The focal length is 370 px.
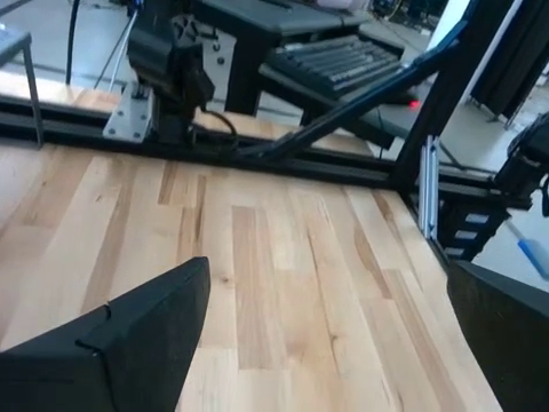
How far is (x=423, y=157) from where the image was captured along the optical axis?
1.778ft

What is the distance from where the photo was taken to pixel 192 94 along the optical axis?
0.473 meters

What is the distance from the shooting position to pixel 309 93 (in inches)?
27.07

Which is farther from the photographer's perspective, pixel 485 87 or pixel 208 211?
pixel 485 87

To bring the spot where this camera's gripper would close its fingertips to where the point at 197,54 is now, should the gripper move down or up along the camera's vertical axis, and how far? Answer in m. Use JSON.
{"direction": "up", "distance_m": 0.201}

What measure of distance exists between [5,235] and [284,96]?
51.6 centimetres

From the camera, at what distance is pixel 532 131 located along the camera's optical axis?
575 millimetres

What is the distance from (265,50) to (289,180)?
31.1 centimetres

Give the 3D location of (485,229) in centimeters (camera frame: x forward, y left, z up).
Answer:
(65.7, -39.0, -4.3)

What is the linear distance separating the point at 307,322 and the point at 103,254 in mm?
207

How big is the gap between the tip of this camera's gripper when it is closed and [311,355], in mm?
250

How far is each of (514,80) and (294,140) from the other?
156.76 inches

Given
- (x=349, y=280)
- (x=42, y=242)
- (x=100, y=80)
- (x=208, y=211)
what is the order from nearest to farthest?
(x=42, y=242) < (x=349, y=280) < (x=208, y=211) < (x=100, y=80)

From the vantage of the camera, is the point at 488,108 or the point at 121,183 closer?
the point at 121,183

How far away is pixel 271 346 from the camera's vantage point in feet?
1.078

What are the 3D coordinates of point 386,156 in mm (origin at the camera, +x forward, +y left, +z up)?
(662, -203, 90)

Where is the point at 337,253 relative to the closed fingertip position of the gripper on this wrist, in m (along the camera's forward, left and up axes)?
(0.337, -0.061, -0.037)

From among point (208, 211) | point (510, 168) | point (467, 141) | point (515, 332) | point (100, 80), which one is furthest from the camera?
point (467, 141)

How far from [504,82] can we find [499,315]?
4363 mm

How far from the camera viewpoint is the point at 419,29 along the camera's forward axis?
4.254 m

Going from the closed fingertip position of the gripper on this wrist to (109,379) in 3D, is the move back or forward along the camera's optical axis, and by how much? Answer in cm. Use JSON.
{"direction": "back", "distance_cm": 4.7}

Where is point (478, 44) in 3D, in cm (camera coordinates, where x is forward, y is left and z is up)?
(45.3, -25.9, 20.6)

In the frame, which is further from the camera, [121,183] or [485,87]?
[485,87]

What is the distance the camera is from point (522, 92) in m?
3.536

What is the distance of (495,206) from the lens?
0.628 meters

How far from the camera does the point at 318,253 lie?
0.437 m
